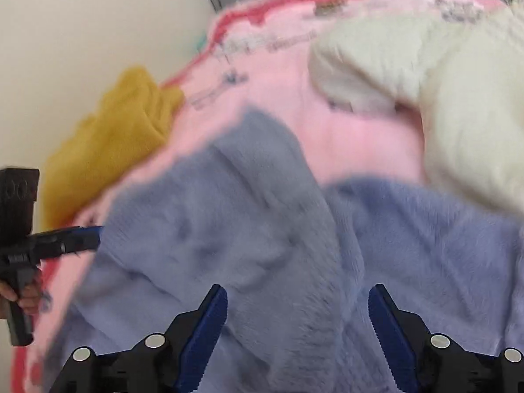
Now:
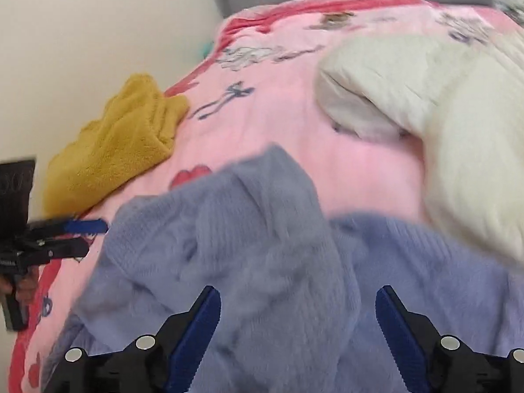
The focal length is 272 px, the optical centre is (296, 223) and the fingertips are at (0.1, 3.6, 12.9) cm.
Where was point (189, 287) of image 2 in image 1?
[184, 267]
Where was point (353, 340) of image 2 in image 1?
[358, 307]
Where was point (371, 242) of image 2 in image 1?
[371, 206]
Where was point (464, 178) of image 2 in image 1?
[464, 140]
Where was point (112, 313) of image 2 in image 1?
[108, 300]
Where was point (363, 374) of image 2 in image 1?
[370, 344]
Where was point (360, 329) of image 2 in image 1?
[364, 296]
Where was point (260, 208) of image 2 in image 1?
[244, 177]
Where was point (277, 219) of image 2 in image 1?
[261, 185]
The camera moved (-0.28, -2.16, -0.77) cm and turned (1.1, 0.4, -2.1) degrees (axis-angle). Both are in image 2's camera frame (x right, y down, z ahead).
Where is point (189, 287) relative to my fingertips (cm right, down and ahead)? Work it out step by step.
Same point in image 1: (184, 267)
Lens distortion: too large to triangulate
Depth ≈ 23.6 cm
Right of the camera ≈ -10.0 cm
Down from the camera ≈ 6.0 cm
Offset = (right, down, depth) − fingertips = (-10.0, 6.0, 23.6) − (0.1, 3.6, 12.9) = (-10.1, 2.4, 10.7) cm
Between the fingers? no
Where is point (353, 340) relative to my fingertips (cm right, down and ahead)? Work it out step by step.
Same point in image 1: (358, 307)
Lens distortion: too large to triangulate
Depth ≈ 17.9 cm
Right of the camera ≈ 4.1 cm
Down from the camera ≈ 8.4 cm
Offset = (right, down, depth) − fingertips = (4.1, 8.4, 17.9) − (0.1, 3.6, 12.9) = (4.0, 4.8, 5.0) cm
Between the fingers? no
